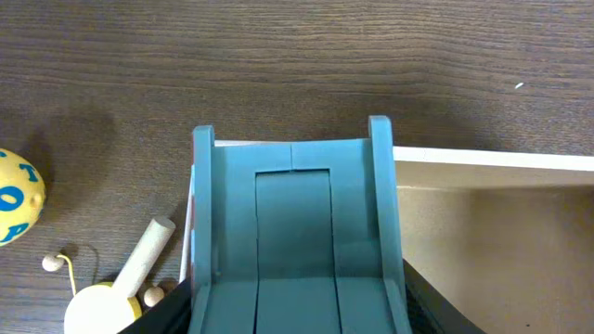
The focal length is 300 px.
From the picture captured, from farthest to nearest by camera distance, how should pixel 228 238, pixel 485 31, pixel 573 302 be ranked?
pixel 485 31, pixel 573 302, pixel 228 238

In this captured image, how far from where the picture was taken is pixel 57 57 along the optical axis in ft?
0.766

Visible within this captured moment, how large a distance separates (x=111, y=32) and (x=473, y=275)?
0.306 m

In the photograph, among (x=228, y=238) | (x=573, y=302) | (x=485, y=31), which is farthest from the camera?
(x=485, y=31)

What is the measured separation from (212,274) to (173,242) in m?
0.152

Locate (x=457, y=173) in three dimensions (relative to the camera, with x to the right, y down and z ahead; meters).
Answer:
(0.076, 0.003, 0.139)

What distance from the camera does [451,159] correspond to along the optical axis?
0.119 metres

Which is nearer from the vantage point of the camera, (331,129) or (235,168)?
(235,168)

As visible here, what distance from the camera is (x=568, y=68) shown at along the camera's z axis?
19.4 cm

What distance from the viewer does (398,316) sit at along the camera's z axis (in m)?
0.065

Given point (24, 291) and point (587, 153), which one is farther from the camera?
point (24, 291)

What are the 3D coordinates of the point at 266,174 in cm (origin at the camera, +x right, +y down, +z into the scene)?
(-0.7, 0.2, 7.4)

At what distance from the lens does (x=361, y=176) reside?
0.072m

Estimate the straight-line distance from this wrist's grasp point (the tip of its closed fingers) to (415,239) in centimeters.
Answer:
11.9

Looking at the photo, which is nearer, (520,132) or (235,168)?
(235,168)

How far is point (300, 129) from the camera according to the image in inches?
8.11

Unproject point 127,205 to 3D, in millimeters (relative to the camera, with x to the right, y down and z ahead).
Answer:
(-117, 28, 211)

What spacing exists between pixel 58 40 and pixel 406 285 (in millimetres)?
298

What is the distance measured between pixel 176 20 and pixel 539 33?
0.256 m

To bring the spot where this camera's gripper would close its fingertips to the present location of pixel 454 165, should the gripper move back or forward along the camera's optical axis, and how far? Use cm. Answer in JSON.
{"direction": "forward", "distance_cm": 2.9}

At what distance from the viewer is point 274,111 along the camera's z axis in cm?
21.0

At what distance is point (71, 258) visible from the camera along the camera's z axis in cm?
20.9

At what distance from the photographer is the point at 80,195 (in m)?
0.215

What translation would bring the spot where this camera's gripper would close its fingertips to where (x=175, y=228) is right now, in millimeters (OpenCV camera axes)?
(-80, 8, 110)

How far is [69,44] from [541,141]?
0.346 metres

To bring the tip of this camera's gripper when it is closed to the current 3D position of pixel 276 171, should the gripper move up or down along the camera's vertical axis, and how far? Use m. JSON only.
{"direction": "up", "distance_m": 0.034}

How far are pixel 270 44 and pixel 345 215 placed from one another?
0.588ft
